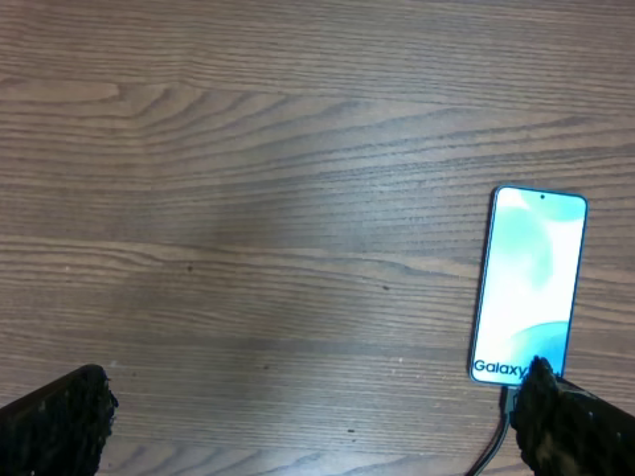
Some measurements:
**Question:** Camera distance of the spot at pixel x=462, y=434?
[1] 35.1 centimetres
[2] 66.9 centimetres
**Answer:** [1] 35.1 centimetres

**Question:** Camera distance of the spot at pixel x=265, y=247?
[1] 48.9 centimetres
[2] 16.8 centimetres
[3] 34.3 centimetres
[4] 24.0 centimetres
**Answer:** [3] 34.3 centimetres

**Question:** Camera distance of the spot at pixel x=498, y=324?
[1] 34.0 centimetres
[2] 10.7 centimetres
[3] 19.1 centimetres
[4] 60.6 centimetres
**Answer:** [1] 34.0 centimetres

